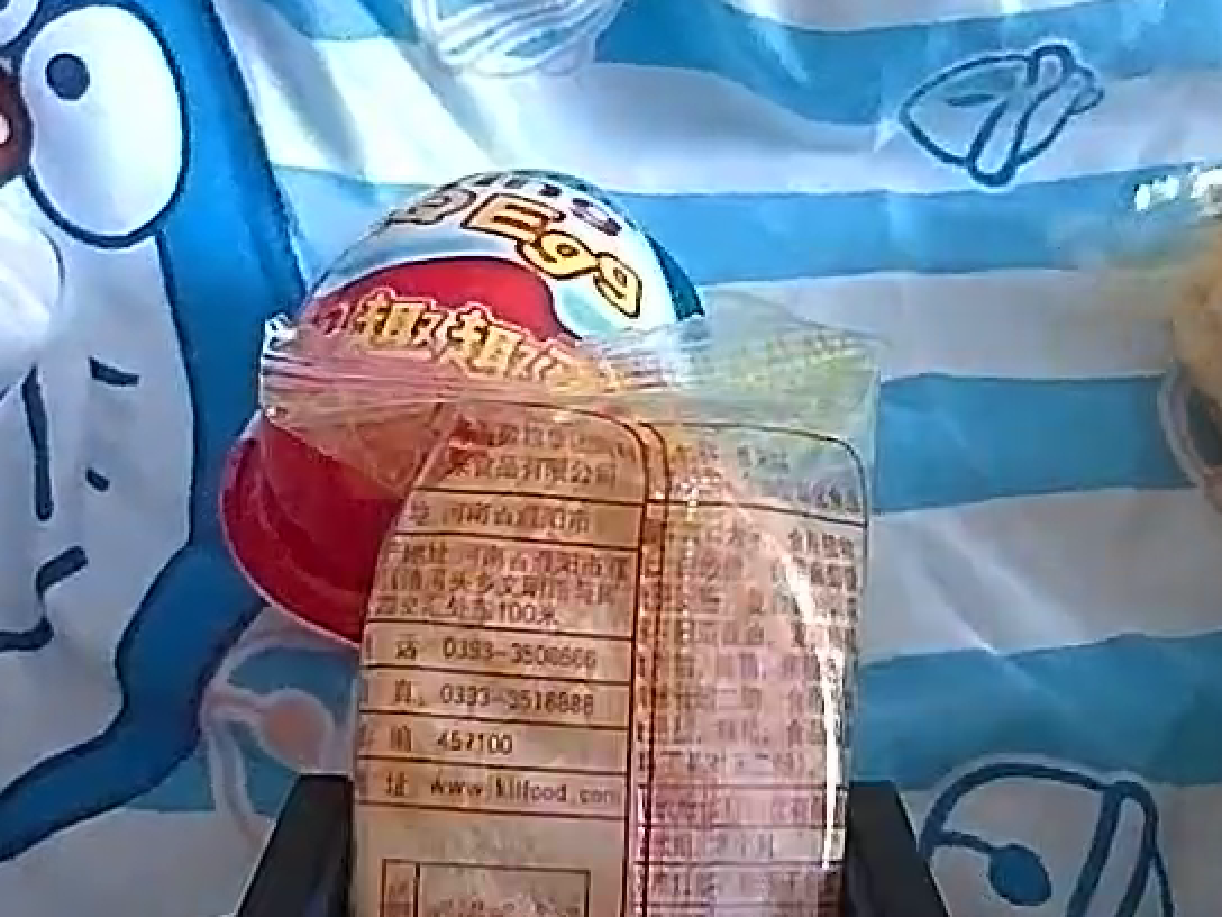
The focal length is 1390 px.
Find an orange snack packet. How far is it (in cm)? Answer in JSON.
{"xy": [598, 830], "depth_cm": 10.1}
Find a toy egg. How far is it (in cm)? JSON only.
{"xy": [475, 358], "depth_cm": 13.4}
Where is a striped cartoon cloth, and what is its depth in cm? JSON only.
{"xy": [856, 133], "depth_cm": 21.5}
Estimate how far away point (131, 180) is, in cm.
18.9
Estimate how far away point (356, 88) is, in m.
0.200
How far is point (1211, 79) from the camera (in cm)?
20.6
